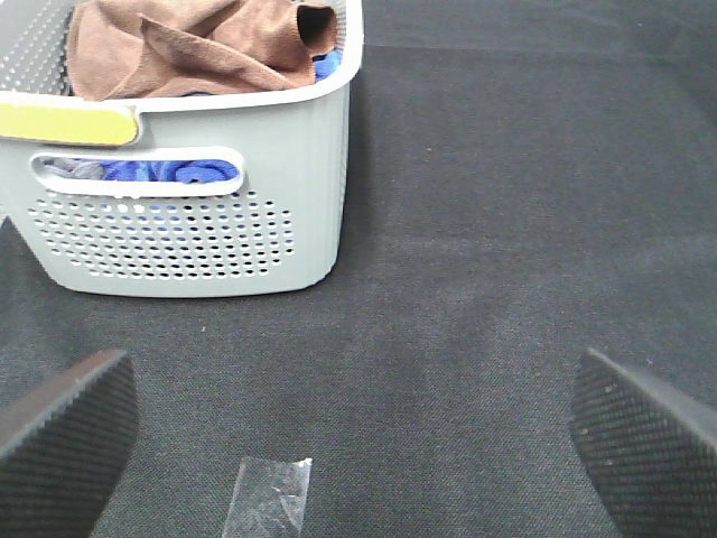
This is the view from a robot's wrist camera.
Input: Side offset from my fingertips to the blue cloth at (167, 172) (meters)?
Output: Measured left/right from the fingertips, the blue cloth at (167, 172) sits 0.108 meters to the left.
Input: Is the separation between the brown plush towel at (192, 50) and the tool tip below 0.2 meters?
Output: No.
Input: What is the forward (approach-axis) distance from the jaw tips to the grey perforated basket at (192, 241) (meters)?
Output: In the pointing direction, the distance still to close between the jaws and the grey perforated basket at (192, 241) is 0.251 meters.
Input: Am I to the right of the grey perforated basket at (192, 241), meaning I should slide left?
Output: Yes.
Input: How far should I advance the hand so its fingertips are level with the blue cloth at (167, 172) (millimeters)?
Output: Moving straight along its axis, the tool tip reaches the level of the blue cloth at (167, 172) after 222 millimeters.
